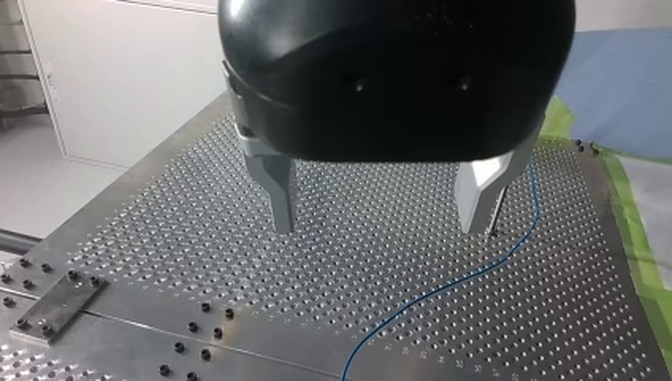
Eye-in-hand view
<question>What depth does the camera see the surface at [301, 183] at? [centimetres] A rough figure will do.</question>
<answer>around 82 cm</answer>
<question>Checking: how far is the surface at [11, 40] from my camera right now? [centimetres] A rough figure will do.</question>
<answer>around 210 cm</answer>
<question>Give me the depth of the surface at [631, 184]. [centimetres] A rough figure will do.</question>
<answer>around 91 cm</answer>
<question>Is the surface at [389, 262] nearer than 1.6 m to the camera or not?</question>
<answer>yes</answer>
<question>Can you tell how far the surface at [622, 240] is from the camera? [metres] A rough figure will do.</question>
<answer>around 0.76 m</answer>
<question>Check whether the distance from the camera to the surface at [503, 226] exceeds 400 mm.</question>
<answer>yes</answer>
